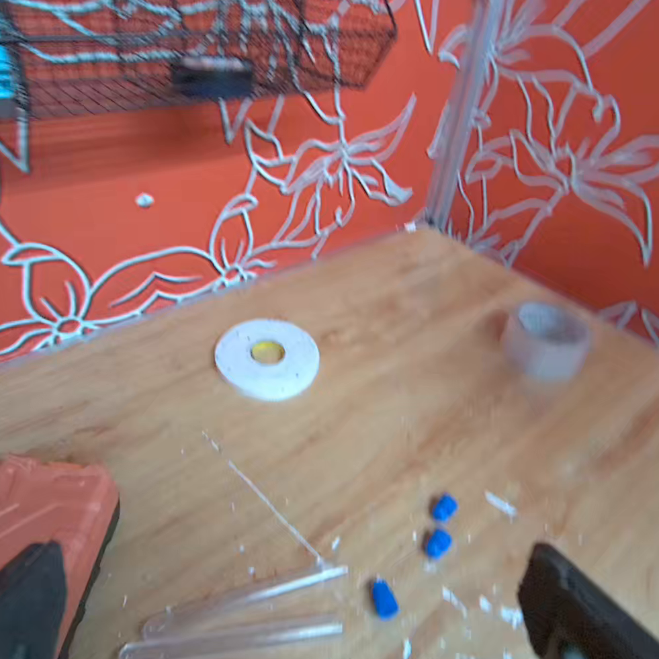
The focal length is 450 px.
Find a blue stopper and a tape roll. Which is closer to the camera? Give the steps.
Blue stopper: pixel (384, 600), depth ~ 33.5 cm
Tape roll: pixel (268, 354), depth ~ 53.4 cm
Comparison: 33.5 < 53.4
Answer: blue stopper
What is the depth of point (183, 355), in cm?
53.9
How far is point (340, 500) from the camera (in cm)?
40.1
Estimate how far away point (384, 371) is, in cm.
53.2
